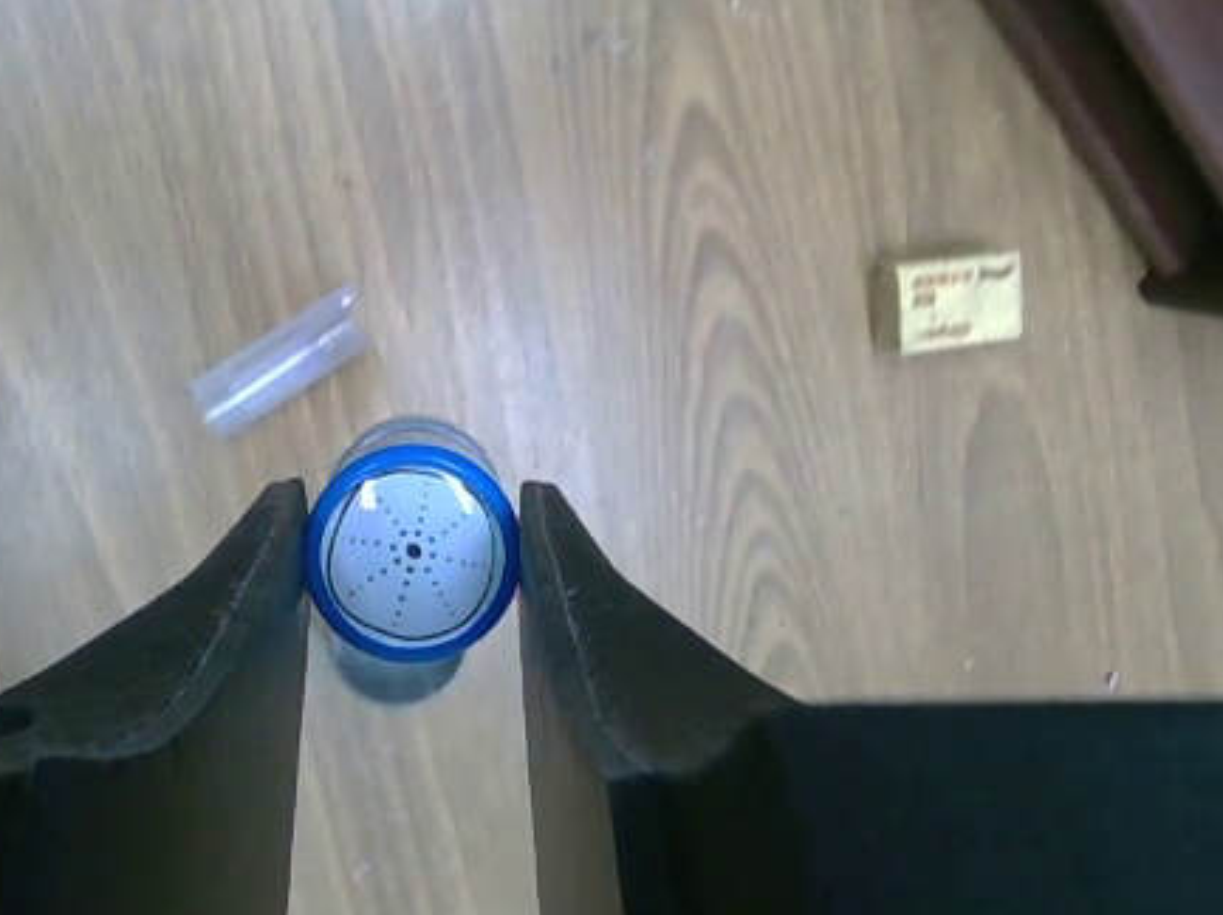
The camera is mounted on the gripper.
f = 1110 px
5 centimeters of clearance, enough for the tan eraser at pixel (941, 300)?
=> Yes
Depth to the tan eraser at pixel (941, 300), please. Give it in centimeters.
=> ~26.3 centimeters
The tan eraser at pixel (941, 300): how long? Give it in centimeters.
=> ~3.5 centimeters
